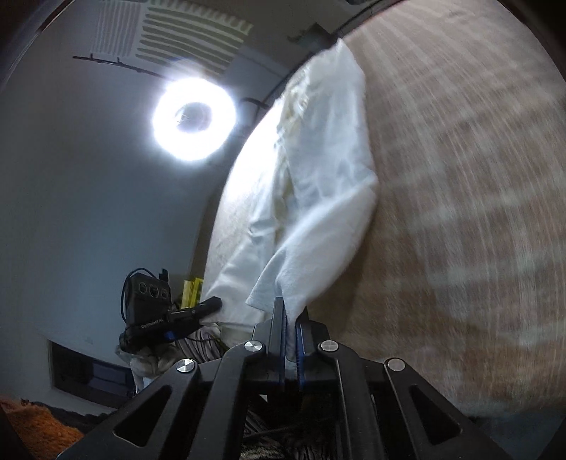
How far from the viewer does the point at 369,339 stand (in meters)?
0.117

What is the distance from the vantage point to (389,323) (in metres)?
0.109

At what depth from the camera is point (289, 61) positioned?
38.45 inches

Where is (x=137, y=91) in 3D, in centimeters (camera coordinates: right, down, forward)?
(-139.0, -145.2, 129.2)

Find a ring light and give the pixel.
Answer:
(194, 118)

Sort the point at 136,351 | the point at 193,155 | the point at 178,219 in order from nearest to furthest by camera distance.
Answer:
1. the point at 136,351
2. the point at 193,155
3. the point at 178,219

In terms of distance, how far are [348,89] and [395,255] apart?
20.0cm

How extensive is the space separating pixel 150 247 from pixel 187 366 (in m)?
2.670

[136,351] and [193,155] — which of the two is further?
[193,155]

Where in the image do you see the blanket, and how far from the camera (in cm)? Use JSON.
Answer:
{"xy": [460, 212], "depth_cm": 8.9}

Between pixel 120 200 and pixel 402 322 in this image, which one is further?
pixel 120 200

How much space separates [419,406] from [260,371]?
0.189 ft

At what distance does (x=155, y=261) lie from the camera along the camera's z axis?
7.477 ft

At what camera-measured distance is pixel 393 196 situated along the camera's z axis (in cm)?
12.9

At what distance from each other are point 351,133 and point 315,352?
0.578ft

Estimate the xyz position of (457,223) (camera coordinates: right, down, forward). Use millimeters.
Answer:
(93, -12, 89)

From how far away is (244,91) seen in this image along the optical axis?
108.7 centimetres

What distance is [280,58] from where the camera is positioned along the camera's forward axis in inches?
38.21

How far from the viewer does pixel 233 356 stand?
0.070 m
